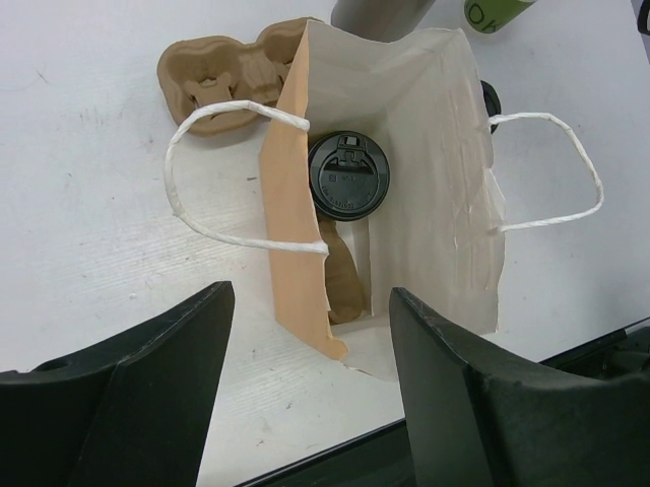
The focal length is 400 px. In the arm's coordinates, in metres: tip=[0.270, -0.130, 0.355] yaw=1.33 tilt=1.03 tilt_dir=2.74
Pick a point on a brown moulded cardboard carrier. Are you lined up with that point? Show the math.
Brown moulded cardboard carrier: at (204, 71)
Spot straight below the gripper: (248, 296)
Error right in the image ≈ -0.062 m
Error up in the image ≈ 0.260 m
Image right, in the arm's axes = (cos(yaw), sin(yaw)) = (cos(1.33), sin(1.33)) = (0.238, 0.971)
Image up, in the arm's axes = (-sin(yaw), cos(yaw)) = (-0.971, 0.238)
Move = error right × image right + error up × image up = -0.062 × (0.238, 0.971) + 0.260 × (-0.971, 0.238) = (-0.267, 0.002) m
New position = tip + move = (0.270, -0.130) + (-0.267, 0.002) = (0.003, -0.128) m
Distance to move = √((-0.267)² + 0.002²) = 0.267 m
Lined up (within 0.02 m)? 0.267 ≥ 0.02, so no
